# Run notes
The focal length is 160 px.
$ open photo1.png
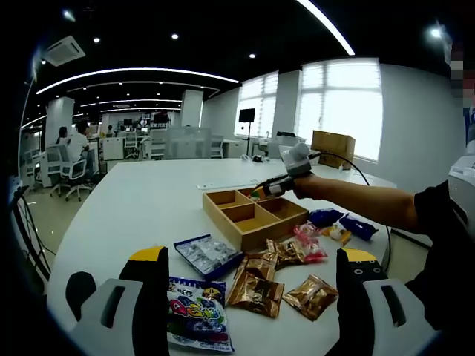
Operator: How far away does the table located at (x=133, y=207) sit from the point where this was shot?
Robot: 35.1 centimetres
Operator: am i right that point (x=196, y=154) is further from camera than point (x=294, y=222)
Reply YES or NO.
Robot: YES
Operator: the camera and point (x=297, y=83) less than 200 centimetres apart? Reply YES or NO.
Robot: NO
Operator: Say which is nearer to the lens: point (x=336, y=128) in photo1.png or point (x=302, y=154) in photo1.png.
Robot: point (x=302, y=154) in photo1.png
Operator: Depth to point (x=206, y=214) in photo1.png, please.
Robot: 39.7 centimetres
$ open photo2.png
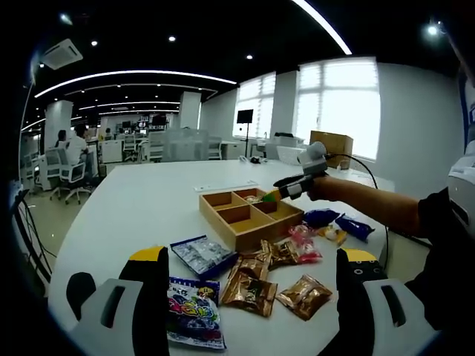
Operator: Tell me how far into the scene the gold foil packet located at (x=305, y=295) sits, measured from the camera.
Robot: 16.8 centimetres
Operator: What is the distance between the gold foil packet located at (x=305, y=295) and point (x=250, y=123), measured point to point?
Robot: 376.2 centimetres
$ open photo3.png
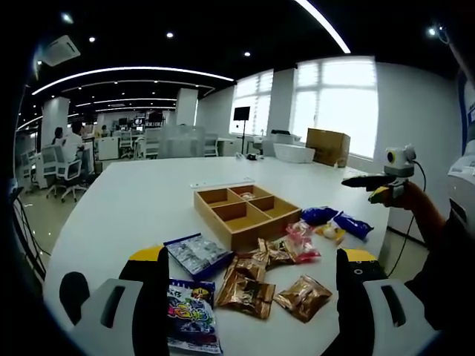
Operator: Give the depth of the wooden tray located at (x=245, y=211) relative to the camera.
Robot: 39.3 centimetres
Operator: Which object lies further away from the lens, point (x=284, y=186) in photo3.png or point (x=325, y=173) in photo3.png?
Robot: point (x=325, y=173) in photo3.png
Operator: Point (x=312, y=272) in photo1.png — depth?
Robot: 22.9 centimetres
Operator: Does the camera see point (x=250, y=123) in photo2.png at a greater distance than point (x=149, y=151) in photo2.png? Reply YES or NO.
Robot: YES
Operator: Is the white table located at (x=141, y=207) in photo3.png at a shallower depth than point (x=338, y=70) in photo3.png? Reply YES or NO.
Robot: YES
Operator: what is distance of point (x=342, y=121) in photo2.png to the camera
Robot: 219.7 centimetres
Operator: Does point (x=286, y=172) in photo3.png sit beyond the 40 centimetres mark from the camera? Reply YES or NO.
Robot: YES
